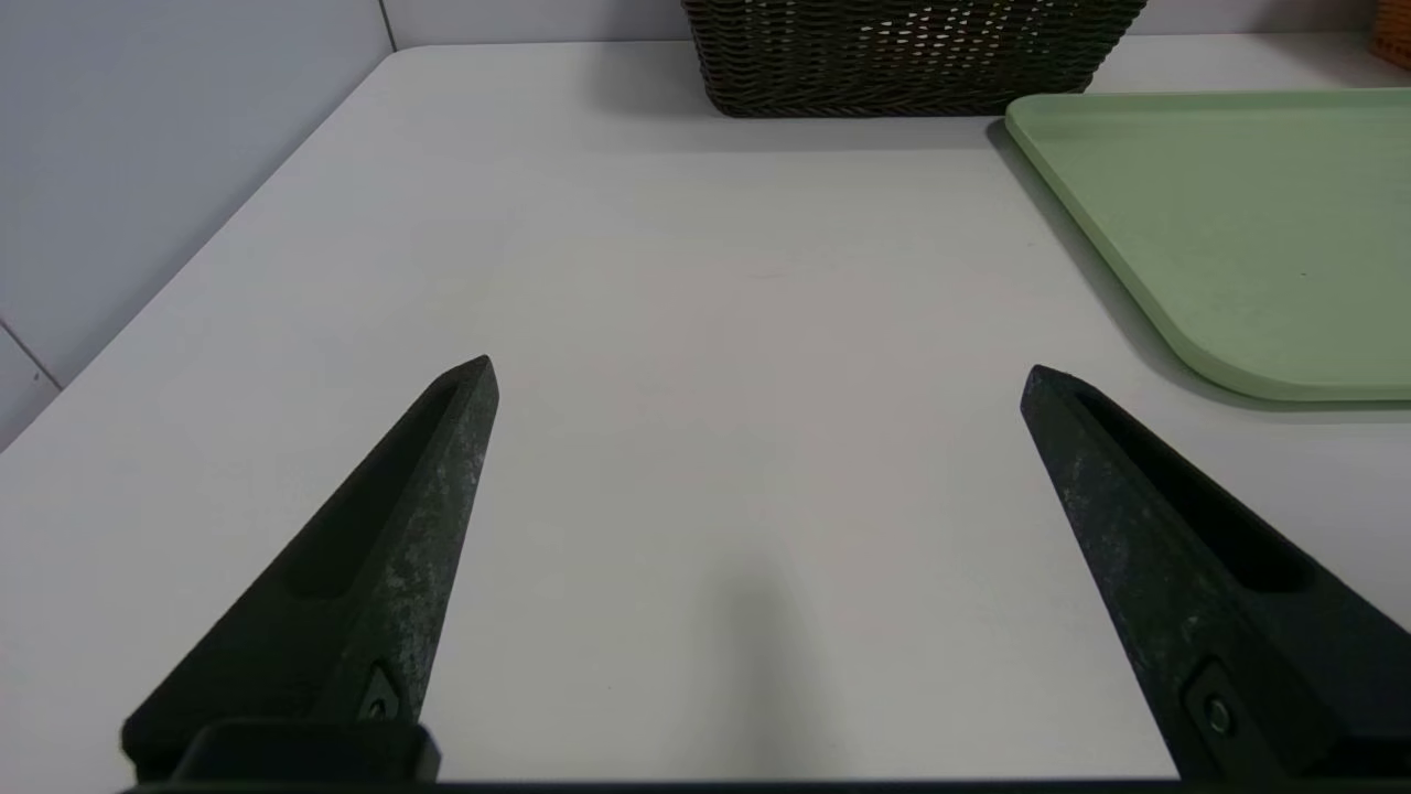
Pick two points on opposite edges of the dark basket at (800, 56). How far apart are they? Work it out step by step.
Physical size ≈ 24.1 cm
Opposite edges: (699, 58), (1103, 58)
Size in pixels = 1103 − 699 = 404 px
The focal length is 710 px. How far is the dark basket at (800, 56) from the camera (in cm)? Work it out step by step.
Depth = focal length × physical size ÷ size in pixels = 710 × 24.1 ÷ 404 = 42.4 cm
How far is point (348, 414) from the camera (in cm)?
25.8
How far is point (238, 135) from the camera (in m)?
0.385
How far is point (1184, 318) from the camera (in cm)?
28.4
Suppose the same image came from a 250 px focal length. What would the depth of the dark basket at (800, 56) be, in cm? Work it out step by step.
Depth = focal length × physical size ÷ size in pixels = 250 × 24.1 ÷ 404 = 14.9 cm
